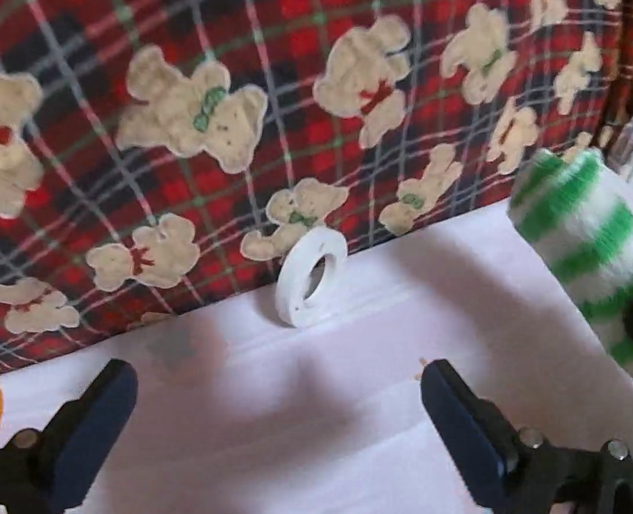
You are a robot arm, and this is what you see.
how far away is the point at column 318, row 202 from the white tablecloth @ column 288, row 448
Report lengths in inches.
5.8 inches.
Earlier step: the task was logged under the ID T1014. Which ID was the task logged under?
T1014
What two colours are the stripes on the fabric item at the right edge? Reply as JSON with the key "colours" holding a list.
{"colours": ["green", "white"]}
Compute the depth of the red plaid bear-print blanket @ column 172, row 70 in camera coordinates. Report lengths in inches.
4.9 inches.
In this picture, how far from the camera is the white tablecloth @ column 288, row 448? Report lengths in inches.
6.9 inches.
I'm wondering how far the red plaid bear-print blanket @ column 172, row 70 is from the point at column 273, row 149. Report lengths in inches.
2.7 inches.
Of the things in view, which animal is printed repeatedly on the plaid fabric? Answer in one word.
Bear
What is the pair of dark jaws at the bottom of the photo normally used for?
Gripping and picking up objects
